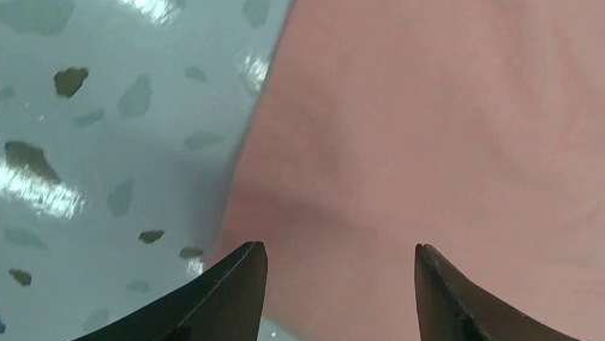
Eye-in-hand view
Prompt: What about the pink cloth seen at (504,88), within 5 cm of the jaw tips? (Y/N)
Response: N.

